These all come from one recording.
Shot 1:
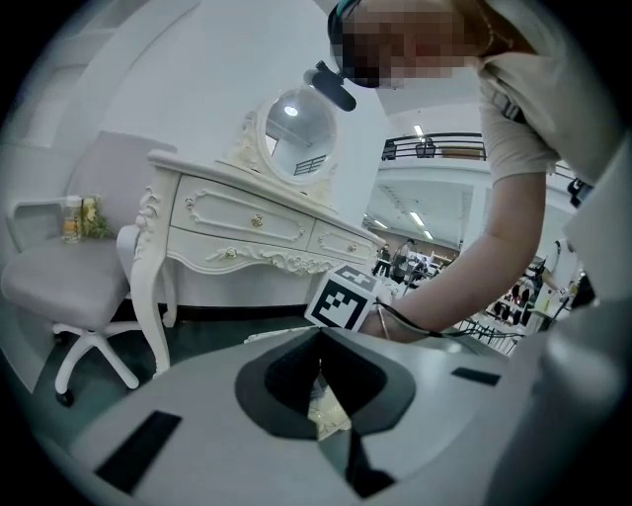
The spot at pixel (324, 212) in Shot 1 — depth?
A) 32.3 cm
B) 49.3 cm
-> B)
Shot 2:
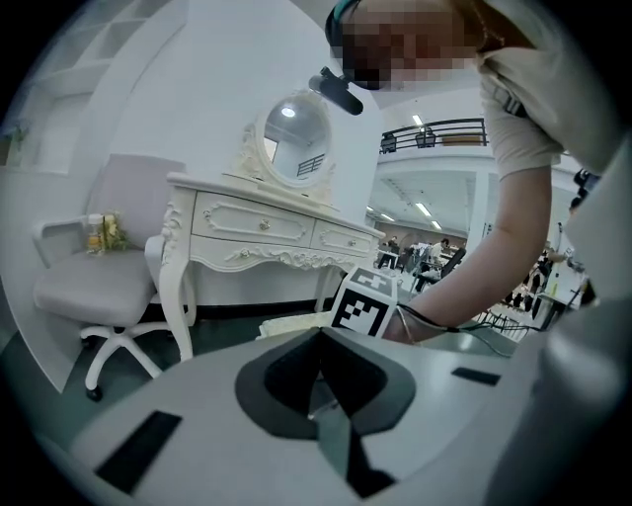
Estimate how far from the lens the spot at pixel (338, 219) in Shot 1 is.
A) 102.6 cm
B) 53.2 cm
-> B)
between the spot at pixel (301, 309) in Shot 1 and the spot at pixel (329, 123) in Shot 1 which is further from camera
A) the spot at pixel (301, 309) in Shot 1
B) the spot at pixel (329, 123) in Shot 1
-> A)
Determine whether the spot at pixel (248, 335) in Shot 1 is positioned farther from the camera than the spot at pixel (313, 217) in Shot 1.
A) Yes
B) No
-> A)
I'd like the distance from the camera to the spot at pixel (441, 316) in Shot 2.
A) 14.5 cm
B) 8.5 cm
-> A)
